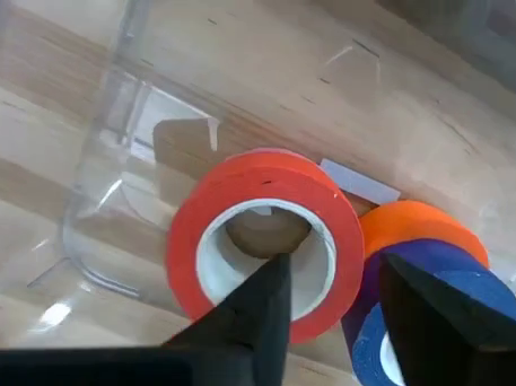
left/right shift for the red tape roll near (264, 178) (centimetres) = left: 2.1
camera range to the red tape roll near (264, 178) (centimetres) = 10.0
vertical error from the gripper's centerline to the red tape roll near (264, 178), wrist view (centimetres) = up: 2.7
